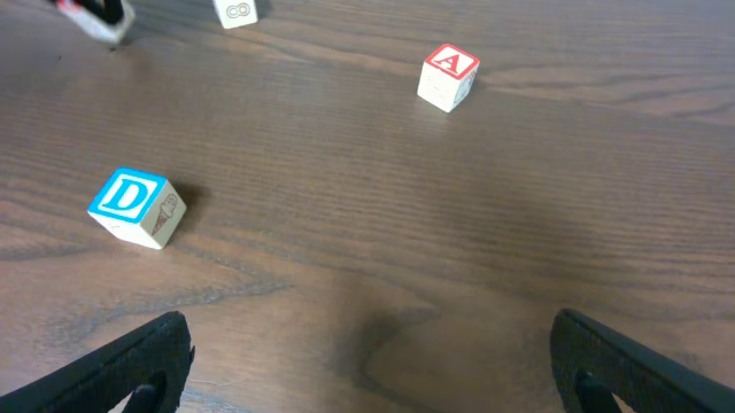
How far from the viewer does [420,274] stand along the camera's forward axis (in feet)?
0.69

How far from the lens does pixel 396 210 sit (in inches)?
9.08

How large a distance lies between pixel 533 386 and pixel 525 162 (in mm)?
142

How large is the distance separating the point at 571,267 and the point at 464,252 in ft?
0.21

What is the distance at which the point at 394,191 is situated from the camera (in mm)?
238

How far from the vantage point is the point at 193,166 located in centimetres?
24.0

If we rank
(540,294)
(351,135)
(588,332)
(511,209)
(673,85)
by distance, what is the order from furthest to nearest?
(673,85) → (351,135) → (511,209) → (540,294) → (588,332)

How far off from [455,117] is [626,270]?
14.6 centimetres

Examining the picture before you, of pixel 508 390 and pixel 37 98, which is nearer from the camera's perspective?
pixel 508 390

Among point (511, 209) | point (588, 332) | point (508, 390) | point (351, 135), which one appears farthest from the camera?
point (351, 135)

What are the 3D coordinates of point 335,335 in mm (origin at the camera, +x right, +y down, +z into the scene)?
(-14, 67, 191)

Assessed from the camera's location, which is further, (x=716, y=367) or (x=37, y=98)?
(x=37, y=98)

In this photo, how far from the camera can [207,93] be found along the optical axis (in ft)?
0.90

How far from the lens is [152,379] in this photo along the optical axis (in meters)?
0.09

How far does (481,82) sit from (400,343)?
0.21m

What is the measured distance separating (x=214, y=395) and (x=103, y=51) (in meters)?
0.28

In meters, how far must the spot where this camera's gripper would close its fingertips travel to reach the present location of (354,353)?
0.10

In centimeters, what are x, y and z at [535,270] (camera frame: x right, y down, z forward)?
(9.9, 3.8, 21.5)

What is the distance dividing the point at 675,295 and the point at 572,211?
7.0 cm

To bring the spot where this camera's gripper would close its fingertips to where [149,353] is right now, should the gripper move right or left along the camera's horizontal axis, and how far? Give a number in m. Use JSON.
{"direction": "left", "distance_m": 0.047}

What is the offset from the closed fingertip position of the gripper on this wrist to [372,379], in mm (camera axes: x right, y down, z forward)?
(4, 50, 87)

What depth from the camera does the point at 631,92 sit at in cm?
29.8

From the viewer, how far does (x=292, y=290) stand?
20.2 cm

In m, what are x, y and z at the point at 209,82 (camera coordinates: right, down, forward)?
(-0.117, -0.093, 0.280)

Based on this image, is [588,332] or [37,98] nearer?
[588,332]

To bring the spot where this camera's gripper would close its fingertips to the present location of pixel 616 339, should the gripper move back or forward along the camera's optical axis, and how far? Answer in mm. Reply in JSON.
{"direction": "back", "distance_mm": 20}

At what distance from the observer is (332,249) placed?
21.5cm
